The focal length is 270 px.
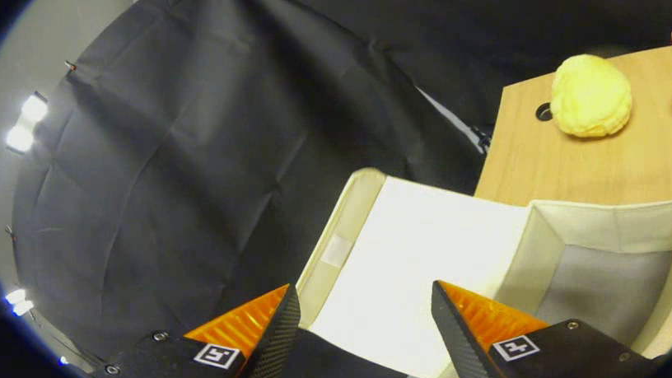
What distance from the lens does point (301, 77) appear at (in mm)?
792

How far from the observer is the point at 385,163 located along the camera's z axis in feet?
2.937

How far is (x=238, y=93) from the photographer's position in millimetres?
731

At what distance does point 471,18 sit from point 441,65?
0.256 m

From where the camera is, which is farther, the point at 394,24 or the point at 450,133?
the point at 450,133

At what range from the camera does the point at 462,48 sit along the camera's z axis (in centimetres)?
66.1

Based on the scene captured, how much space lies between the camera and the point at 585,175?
1.016 feet

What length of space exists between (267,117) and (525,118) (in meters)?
0.707

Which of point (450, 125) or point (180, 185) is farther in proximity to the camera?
point (450, 125)

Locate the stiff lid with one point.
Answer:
(412, 272)

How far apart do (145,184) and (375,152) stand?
75.6 cm

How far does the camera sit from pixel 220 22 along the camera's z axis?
696 mm

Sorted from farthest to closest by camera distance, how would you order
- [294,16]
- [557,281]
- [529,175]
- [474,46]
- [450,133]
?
[450,133] > [294,16] > [474,46] > [529,175] > [557,281]

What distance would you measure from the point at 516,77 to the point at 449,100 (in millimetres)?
315

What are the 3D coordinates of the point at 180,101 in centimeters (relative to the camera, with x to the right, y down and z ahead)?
(-49.8, -30.4, 71.2)

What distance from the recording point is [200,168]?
2.378ft

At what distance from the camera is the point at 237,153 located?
2.462 ft

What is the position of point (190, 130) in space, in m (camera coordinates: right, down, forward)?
(-0.448, -0.195, 0.723)
